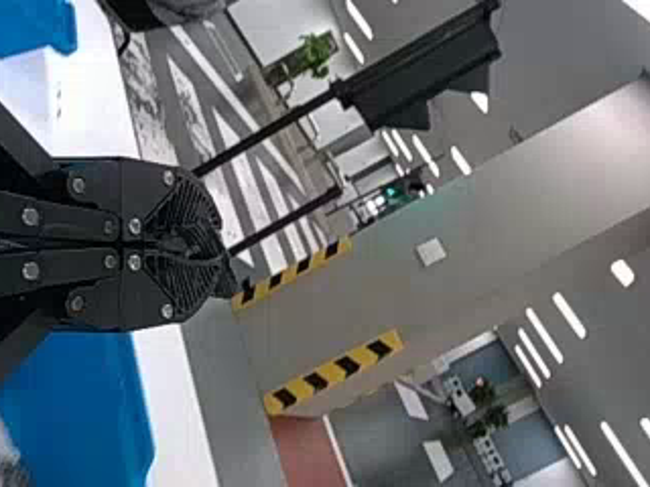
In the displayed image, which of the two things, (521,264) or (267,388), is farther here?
(267,388)

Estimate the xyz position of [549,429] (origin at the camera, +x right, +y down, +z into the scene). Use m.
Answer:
(5.152, 4.276, 9.701)

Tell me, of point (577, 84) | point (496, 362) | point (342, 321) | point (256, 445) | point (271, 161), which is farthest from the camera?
point (496, 362)

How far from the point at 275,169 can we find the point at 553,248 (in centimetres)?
468.6

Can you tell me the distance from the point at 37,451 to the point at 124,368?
6.4cm

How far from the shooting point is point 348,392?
2662 mm

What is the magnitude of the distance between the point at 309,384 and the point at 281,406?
0.654 feet

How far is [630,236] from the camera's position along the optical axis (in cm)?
226.4

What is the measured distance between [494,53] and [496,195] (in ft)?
2.417

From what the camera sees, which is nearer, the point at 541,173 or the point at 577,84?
the point at 541,173

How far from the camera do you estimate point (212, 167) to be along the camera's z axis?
2.080 metres

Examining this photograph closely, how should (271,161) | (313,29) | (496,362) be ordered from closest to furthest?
(271,161) → (313,29) → (496,362)

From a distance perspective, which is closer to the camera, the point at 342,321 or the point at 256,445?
the point at 256,445

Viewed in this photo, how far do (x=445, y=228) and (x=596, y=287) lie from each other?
302.1 cm

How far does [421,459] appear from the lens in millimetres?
5462

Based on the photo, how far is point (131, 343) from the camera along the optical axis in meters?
0.315

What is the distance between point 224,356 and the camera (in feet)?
7.525

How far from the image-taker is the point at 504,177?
92.69 inches

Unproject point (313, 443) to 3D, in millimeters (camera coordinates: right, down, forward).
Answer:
(-68, 1306, 2888)

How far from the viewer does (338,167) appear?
10398 millimetres

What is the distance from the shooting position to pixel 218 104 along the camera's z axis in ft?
17.052

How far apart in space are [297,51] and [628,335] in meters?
6.810

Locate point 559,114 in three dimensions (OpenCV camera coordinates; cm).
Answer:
(191.2, -105.4, 343.2)
